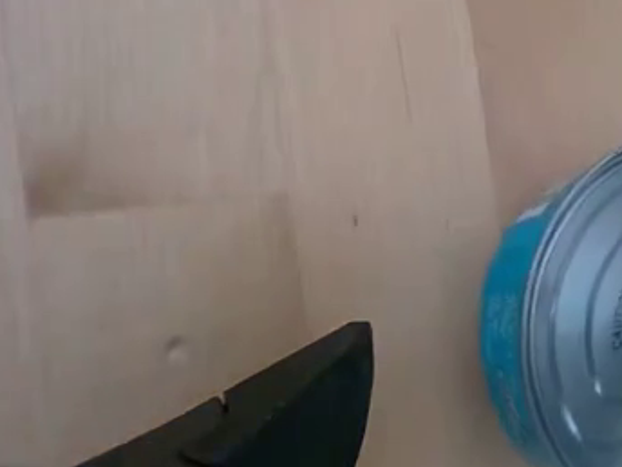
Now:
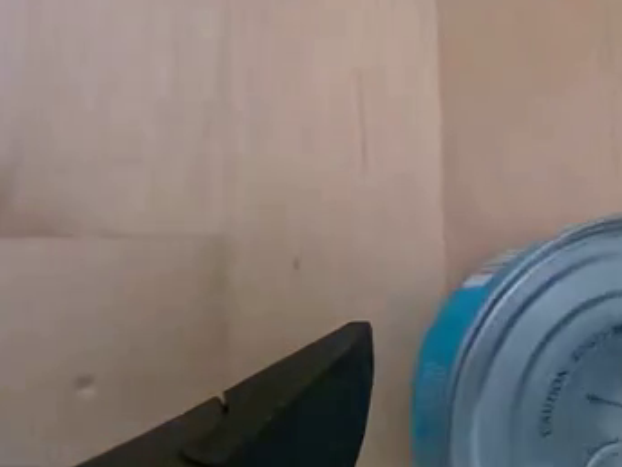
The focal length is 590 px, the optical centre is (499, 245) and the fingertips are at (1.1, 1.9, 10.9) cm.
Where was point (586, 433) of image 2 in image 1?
out of view
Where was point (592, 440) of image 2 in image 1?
out of view
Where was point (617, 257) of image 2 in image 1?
out of view
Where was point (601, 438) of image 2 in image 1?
out of view
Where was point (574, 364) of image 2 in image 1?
out of view
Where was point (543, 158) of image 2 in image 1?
[579, 89]
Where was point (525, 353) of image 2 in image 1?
[590, 274]
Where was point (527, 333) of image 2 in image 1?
[589, 255]
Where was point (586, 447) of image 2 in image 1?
out of view
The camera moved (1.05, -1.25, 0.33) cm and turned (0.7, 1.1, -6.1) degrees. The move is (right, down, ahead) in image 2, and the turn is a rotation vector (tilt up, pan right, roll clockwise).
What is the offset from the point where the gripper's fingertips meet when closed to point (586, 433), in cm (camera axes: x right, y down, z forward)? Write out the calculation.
Match in image 1: out of view, so can't triangulate
Depth by eye ≈ 11.0 cm
Right of the camera = (x − centre x) × depth / focal length = (586 − 499) × 11.0 / 590 = 1.6 cm
Down from the camera = (y − centre y) × depth / focal length = (433 − 245) × 11.0 / 590 = 3.5 cm
Offset = (right, down, depth) − fingertips = (1.6, 3.5, 11.0) − (1.1, 1.9, 10.9) = (0.5, 1.6, 0.1) cm
Between the fingers? maybe
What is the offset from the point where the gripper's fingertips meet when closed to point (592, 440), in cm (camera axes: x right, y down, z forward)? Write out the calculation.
Match in image 1: out of view, so can't triangulate
Depth by eye ≈ 11.1 cm
Right of the camera = (x − centre x) × depth / focal length = (592 − 499) × 11.1 / 590 = 1.7 cm
Down from the camera = (y − centre y) × depth / focal length = (440 − 245) × 11.1 / 590 = 3.7 cm
Offset = (right, down, depth) − fingertips = (1.7, 3.7, 11.1) − (1.1, 1.9, 10.9) = (0.6, 1.8, 0.2) cm
Between the fingers? maybe
